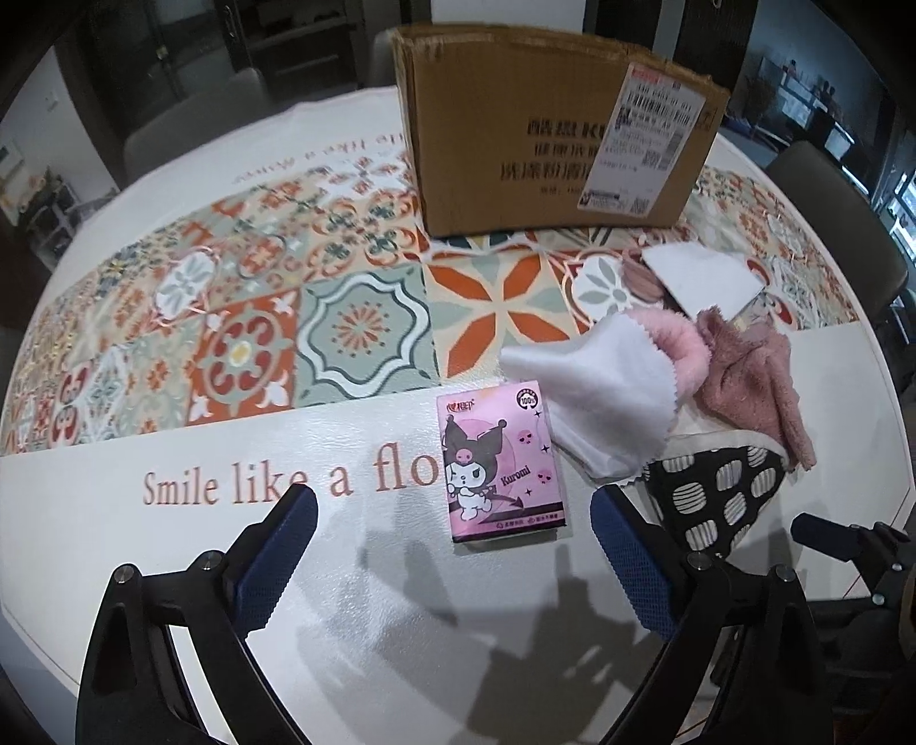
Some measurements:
Rotating the image by a full turn, which half holds the pink fluffy cloth @ (672, 332), right or left?
right
Would the pink fluffy cloth @ (672, 332) appear on the left or right if this photo were shown mirrored?
left
